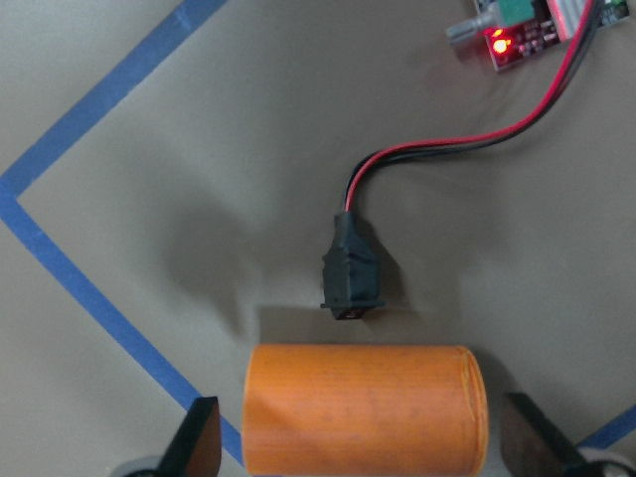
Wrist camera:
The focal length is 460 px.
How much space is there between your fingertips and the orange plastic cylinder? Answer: 1.0 cm.
